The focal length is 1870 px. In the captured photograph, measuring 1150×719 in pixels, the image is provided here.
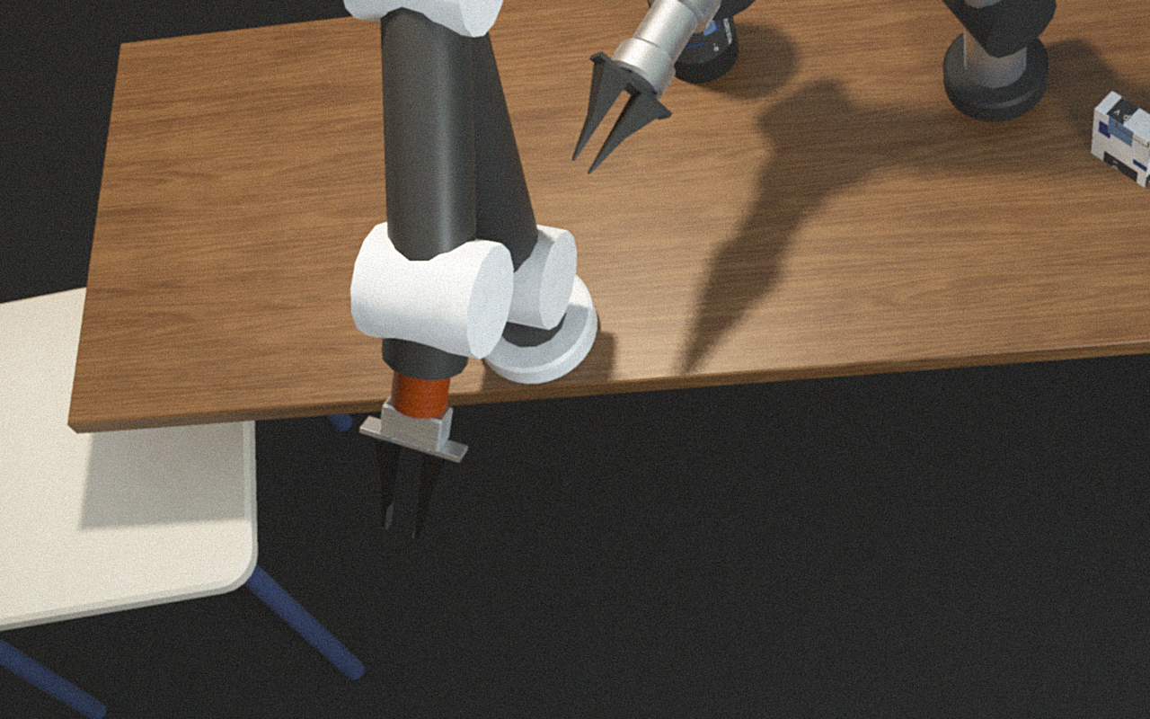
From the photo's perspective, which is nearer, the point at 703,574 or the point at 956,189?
the point at 956,189

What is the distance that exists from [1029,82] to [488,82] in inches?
26.02

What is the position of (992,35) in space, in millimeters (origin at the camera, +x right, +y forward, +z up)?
(422, 1886, 327)

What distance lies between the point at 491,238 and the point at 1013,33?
1.893 feet

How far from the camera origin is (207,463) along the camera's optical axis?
2.25 meters

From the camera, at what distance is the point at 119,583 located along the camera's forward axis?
7.217ft

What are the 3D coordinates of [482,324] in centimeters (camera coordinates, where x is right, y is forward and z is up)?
(-8.1, 162.6, 3.0)

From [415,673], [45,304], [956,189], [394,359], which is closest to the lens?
[394,359]

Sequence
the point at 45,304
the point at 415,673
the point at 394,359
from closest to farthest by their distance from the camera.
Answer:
1. the point at 394,359
2. the point at 45,304
3. the point at 415,673

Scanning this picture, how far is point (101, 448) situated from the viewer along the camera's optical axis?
2.29 meters

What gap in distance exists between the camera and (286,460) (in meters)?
2.75

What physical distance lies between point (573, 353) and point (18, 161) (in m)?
1.48

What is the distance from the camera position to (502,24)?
7.313 ft

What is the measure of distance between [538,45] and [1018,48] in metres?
0.57

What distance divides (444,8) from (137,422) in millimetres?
771

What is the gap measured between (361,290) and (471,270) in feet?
0.33

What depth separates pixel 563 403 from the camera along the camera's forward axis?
2700 millimetres

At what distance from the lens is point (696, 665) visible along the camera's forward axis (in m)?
2.49

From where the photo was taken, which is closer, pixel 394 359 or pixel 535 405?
pixel 394 359

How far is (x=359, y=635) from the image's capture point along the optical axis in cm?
260.9

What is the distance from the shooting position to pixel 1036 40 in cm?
202.9

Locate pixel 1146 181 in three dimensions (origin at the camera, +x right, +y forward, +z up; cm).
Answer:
(59.9, 195.6, 18.7)

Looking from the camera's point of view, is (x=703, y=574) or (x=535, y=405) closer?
(x=703, y=574)
